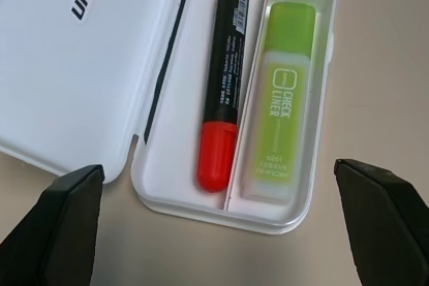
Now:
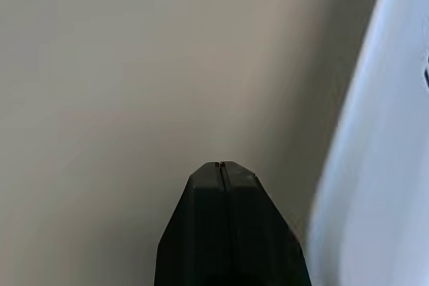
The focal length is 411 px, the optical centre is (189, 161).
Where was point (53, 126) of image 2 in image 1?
out of view
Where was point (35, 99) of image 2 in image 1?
out of view
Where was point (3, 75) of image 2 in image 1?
out of view
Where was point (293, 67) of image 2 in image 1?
hidden
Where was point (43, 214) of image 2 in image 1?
out of view
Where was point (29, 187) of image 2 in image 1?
out of view
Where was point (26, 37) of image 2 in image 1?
out of view
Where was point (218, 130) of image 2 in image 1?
out of view
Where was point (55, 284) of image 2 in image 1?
out of view
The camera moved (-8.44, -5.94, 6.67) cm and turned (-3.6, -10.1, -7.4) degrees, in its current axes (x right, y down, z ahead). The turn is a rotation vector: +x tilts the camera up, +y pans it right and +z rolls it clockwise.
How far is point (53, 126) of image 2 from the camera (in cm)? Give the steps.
In image 1: out of view, so can't triangulate
Depth ≈ 19.4 cm
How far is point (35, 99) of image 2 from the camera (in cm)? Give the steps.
In image 1: out of view, so can't triangulate
Depth ≈ 20.0 cm
